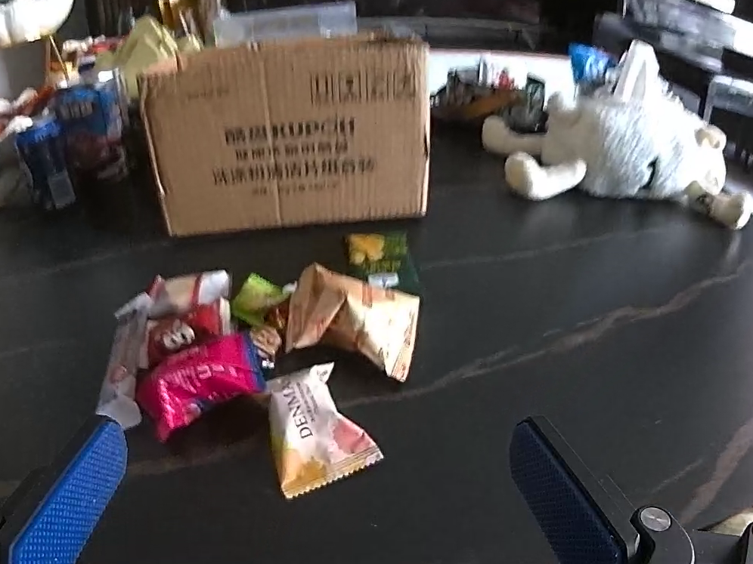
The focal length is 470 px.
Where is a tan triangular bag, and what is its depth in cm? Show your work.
Location: (356, 322)
Edge pixels: (287, 303), (416, 339)
Size in pixels = √((416 − 287)² + (339 − 303)²) = 134 px
True size ≈ 8.2 cm
Distance from the camera = focal length × true size ÷ size in pixels = 470 × 8.2 ÷ 134 = 28.8 cm
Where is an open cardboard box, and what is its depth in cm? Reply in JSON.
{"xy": [287, 137], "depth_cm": 35.7}
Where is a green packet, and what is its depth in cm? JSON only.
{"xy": [379, 254], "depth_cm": 35.0}
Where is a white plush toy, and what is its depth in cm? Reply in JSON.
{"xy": [628, 137], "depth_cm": 39.0}
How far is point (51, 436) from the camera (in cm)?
23.8
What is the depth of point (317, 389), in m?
0.231
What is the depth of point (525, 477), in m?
0.098
